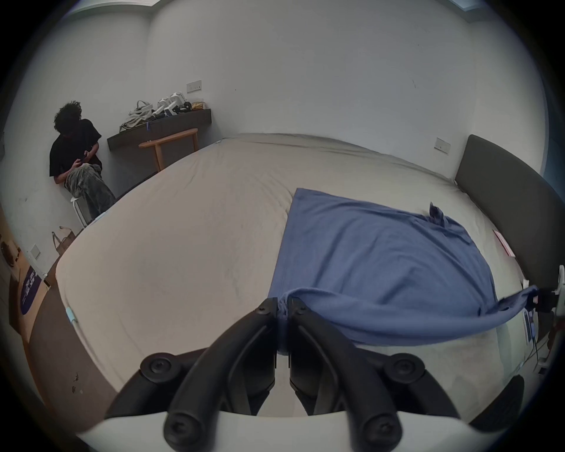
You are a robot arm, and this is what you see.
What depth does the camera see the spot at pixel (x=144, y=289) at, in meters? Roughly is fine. 0.22 m.
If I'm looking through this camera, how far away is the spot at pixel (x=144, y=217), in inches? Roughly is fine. 15 in.
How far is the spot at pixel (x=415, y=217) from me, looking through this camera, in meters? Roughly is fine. 0.42 m.
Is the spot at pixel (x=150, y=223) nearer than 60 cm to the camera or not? Yes.
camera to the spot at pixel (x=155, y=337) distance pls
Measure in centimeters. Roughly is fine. 17 cm.
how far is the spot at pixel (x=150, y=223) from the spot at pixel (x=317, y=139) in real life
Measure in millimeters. 1177 mm.
